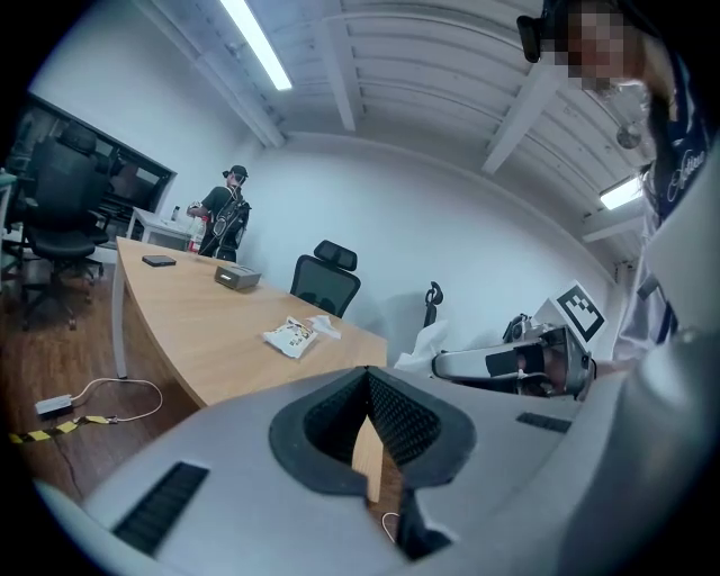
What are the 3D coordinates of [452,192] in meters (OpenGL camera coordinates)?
(1.001, 1.030, -1.610)

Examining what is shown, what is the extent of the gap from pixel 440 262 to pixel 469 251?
351mm

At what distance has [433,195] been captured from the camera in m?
1.640

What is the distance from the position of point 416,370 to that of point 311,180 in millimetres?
2305

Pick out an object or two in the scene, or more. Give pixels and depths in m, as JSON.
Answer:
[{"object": "person", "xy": [228, 219], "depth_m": 1.254}]

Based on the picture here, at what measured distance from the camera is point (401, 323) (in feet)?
5.392

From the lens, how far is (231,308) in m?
0.455

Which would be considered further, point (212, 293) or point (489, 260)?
point (489, 260)

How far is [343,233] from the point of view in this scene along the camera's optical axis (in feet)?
5.792

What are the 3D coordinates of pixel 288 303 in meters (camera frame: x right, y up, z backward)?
(-0.364, -0.085, -0.798)

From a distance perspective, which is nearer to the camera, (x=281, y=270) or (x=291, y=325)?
(x=291, y=325)

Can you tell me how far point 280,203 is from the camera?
6.232ft

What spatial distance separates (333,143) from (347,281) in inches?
76.95

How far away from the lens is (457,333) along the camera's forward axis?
156.2 cm

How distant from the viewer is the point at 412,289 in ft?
5.397

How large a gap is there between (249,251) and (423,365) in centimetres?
237.1

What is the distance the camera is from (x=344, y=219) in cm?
176.9
